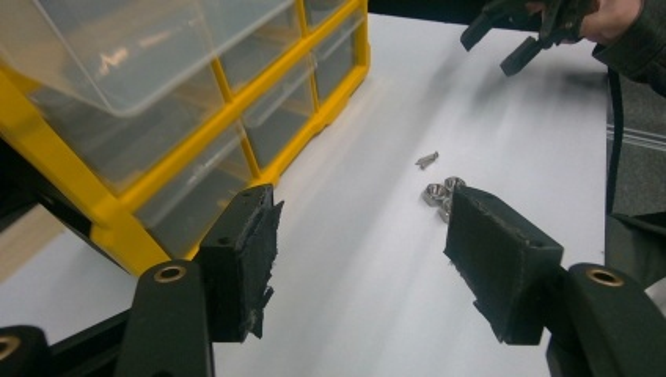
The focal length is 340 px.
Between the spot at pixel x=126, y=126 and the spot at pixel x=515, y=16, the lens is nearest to the spot at pixel x=126, y=126.
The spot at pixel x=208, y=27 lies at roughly 24.1 cm from the camera.
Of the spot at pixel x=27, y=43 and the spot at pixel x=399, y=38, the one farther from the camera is the spot at pixel x=399, y=38.
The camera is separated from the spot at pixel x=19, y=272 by 33.7 cm.
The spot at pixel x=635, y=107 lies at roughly 141.5 cm from the camera.
